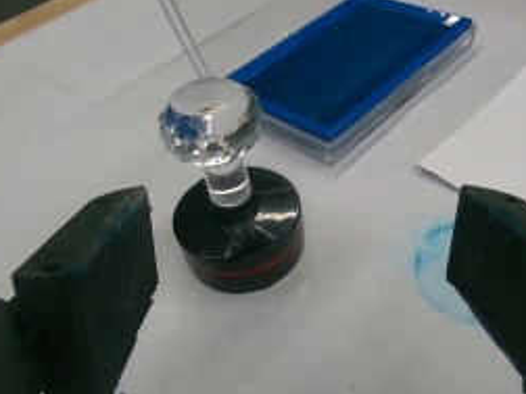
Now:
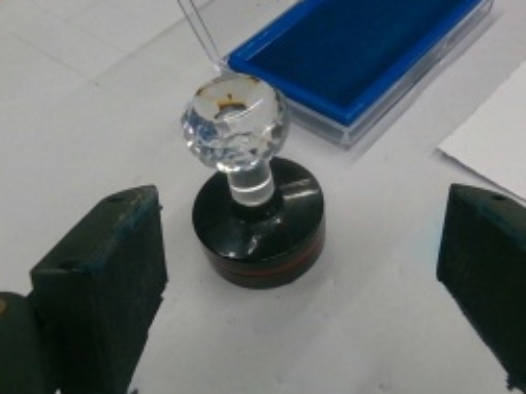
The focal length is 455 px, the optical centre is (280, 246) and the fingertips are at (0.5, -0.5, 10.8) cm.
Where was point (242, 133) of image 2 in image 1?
[217, 130]
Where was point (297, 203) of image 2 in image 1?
[274, 208]
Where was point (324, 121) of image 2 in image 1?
[308, 139]
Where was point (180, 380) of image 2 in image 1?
[152, 381]
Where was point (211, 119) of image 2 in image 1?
[186, 115]
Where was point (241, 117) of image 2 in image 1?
[215, 114]
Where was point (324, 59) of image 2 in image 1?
[311, 84]
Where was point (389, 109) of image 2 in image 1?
[371, 130]
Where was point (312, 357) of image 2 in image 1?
[284, 359]
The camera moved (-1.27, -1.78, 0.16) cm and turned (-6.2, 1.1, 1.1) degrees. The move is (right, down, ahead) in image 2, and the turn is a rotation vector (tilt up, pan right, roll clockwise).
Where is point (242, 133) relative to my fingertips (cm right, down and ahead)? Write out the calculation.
In image 1: (217, 130)
Lens distortion: small
Without the rotation = (217, 130) rotated by (6.2, -1.1, -1.1) degrees = (203, 77)
Shift in y = 77 − 133 = -56 px
Pixels from centre = 77 − 246 = -169 px
Depth = (focal length × move down − pixels from centre × move ahead) / shift = (455 × (-1.78) − (-169) × 0.16) / (-56) = (-809.9 − (-27.04)) / (-56) = -782.86 / (-56) = 14.0 cm
Right of the camera = (x − centre x) × depth / focal length = (242 − 280) × 14.0 / 455 = -1.2 cm
Down from the camera = (y − centre y) × depth / focal length = (133 − 246) × 14.0 / 455 = -3.5 cm
From the fingertips = (right, down, depth) − fingertips = (-1.2, -3.5, 14.0) − (0.5, -0.5, 10.8) = (-1.7, -3.0, 3.2) cm
Between the fingers? no
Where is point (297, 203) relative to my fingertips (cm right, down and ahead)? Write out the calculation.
In image 1: (274, 208)
Lens distortion: small
Without the rotation = (274, 208) rotated by (6.2, -1.1, -1.1) degrees = (264, 158)
Shift in y = 158 − 203 = -45 px
Pixels from centre = 158 − 246 = -88 px
Depth = (focal length × move down − pixels from centre × move ahead) / shift = (455 × (-1.78) − (-88) × 0.16) / (-45) = (-809.9 − (-14.08)) / (-45) = -795.82 / (-45) = 17.7 cm
Right of the camera = (x − centre x) × depth / focal length = (297 − 280) × 17.7 / 455 = 0.7 cm
Down from the camera = (y − centre y) × depth / focal length = (203 − 246) × 17.7 / 455 = -1.7 cm
From the fingertips = (right, down, depth) − fingertips = (0.7, -1.7, 17.7) − (0.5, -0.5, 10.8) = (0.2, -1.2, 6.9) cm
Between the fingers? no
